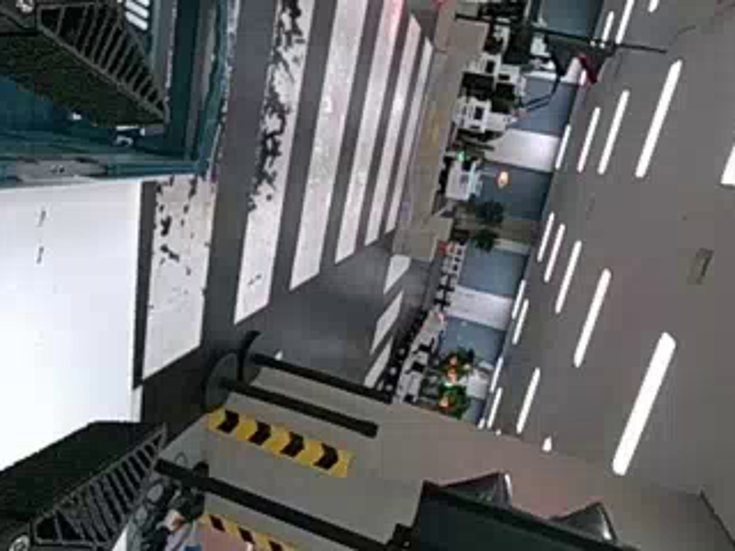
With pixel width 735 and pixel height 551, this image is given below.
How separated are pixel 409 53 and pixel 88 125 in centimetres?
489.3

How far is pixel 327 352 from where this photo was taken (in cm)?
475.1

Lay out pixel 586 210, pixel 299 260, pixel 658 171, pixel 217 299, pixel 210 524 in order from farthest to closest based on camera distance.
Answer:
pixel 586 210 → pixel 658 171 → pixel 299 260 → pixel 210 524 → pixel 217 299

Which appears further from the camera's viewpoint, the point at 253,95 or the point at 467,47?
the point at 467,47

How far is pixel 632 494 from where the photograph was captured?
2.701 meters

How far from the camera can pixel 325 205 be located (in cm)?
363.1

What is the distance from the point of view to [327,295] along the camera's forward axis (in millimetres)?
4270

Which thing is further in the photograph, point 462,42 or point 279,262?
point 462,42

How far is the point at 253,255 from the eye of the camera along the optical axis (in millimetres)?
2695

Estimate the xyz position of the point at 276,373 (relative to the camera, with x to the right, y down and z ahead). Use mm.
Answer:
(-603, 647, 3293)

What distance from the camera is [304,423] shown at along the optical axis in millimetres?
2747

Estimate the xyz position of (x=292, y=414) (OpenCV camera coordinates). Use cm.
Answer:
(-41.9, 77.6, 277.5)

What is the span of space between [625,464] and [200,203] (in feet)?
12.393

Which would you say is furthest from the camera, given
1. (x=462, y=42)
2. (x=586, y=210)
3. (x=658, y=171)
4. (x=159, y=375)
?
(x=586, y=210)

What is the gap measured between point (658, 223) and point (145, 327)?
4.655 metres

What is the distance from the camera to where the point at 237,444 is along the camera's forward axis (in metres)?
2.660

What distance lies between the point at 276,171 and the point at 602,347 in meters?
4.304

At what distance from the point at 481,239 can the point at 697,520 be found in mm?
12046

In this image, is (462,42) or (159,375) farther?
(462,42)

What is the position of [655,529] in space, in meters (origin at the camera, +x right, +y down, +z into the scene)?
(1.410, 1.246, 2.457)

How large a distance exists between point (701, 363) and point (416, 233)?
394.6cm

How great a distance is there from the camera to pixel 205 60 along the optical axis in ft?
1.345

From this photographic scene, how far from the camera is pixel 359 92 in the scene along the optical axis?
3692mm
